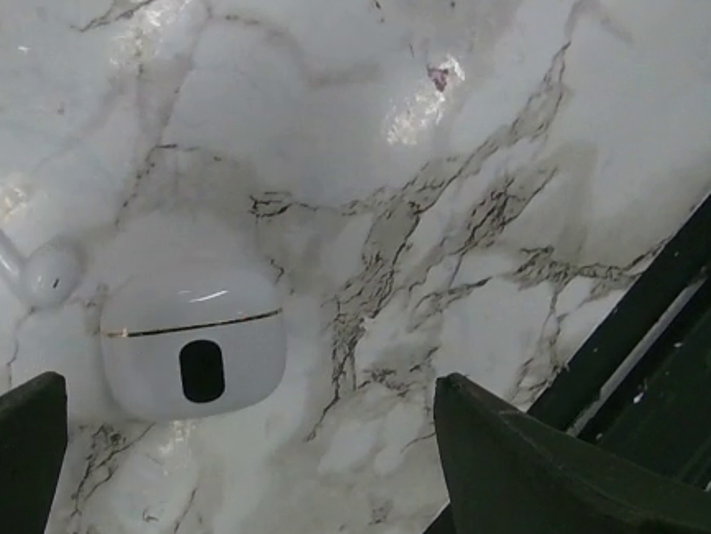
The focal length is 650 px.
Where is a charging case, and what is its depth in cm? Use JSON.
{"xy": [192, 332], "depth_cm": 18.1}
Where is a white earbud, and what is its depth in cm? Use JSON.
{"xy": [41, 278], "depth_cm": 18.0}
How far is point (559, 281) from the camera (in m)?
0.23
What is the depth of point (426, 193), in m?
0.21
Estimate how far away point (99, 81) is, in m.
0.18
